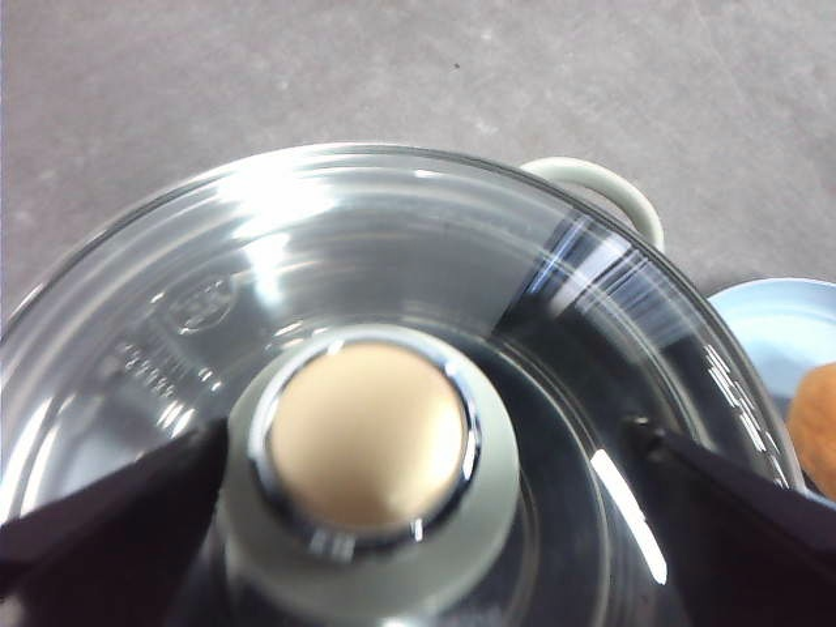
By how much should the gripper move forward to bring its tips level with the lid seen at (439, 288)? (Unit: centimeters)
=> 11.1
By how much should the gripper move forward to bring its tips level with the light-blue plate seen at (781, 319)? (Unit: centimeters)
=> 20.7
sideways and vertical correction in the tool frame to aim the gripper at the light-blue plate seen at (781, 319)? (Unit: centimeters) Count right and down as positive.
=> [20.5, 5.2]
